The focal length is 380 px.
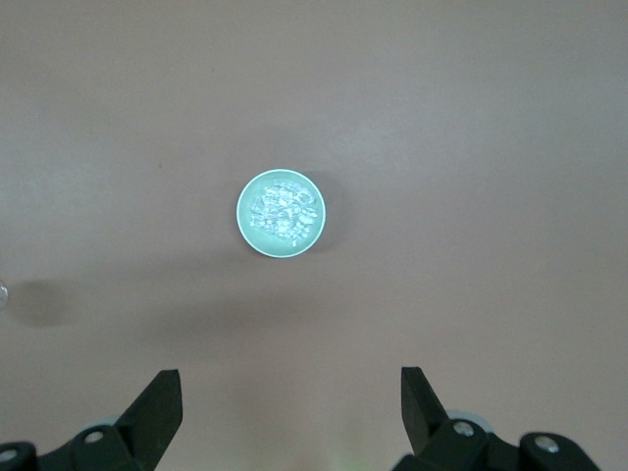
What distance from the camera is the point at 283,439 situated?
68.4 cm

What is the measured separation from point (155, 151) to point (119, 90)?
0.111 m

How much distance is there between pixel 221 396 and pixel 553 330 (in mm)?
596

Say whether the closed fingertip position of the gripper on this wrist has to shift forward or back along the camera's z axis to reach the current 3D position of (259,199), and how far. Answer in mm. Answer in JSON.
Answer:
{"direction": "forward", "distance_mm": 439}

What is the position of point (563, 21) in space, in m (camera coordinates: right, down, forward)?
(0.388, -0.338, 0.589)

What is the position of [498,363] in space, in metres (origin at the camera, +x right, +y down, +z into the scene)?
(0.321, 0.222, 0.663)

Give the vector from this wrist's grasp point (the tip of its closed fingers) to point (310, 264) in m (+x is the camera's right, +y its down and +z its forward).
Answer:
(0.001, -0.014, 0.477)

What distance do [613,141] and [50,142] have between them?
92.1cm

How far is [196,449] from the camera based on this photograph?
68.7 centimetres

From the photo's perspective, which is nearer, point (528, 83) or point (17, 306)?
point (528, 83)

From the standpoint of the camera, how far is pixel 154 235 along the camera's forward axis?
636mm

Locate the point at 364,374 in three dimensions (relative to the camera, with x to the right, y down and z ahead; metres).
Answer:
(0.085, 0.242, 0.667)

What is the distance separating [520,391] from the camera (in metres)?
0.669

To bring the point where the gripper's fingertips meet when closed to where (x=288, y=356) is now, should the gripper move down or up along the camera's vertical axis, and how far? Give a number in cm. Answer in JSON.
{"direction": "down", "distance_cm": 14.9}

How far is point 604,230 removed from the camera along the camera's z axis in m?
0.631

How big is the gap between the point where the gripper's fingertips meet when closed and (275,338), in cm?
51.1

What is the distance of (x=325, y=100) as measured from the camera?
607 millimetres

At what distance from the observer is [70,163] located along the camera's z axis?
2.039 ft

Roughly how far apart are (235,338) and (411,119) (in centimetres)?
47.2

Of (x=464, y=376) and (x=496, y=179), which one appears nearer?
(x=496, y=179)

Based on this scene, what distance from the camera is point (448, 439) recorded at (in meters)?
0.100

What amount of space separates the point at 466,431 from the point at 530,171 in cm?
62.5

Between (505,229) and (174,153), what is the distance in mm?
563

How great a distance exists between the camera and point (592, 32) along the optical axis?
591 mm

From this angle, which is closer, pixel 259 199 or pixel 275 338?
pixel 259 199
